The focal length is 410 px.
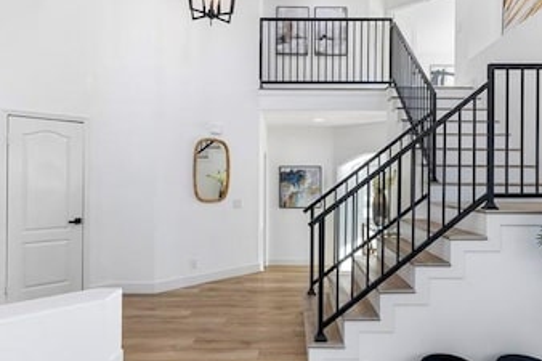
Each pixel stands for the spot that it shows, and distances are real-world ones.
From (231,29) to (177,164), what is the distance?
2099 millimetres

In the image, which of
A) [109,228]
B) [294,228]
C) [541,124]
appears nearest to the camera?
[541,124]

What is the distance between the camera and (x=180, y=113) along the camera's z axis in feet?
17.5

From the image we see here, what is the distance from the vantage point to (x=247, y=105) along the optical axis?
6.00m

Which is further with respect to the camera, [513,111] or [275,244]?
[275,244]

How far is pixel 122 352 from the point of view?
315cm

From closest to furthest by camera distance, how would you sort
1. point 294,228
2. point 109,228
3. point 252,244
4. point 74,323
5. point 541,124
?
point 74,323 → point 541,124 → point 109,228 → point 252,244 → point 294,228

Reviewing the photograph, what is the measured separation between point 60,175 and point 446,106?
4.79 metres

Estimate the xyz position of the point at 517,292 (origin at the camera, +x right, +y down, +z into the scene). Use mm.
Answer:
(1726, 784, 2781)

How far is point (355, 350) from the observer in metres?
2.85

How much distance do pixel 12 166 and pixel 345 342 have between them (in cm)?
389

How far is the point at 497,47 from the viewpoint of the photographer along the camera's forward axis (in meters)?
5.41

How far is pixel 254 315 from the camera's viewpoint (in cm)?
412

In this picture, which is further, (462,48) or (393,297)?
(462,48)

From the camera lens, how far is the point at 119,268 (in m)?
5.06

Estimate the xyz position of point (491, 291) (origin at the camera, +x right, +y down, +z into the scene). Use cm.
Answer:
(155, 77, 279)

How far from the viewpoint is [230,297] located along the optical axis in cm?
478

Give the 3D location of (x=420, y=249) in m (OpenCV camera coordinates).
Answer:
(1.04, 0.48, 2.79)

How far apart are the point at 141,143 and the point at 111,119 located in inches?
17.9

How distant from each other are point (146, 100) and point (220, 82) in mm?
1089

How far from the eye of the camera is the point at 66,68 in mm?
4877

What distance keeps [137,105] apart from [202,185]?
1.28m
